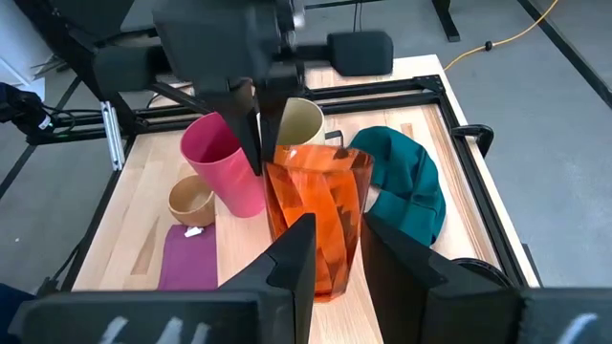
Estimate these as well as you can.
Q: Could you estimate how far the magenta cup is from the gripper's fingertips in each direction? Please give signed x, y, z in centimeters, where the axes are x right, y up, z backward.
A: [-13.2, 4.6, -26.6]
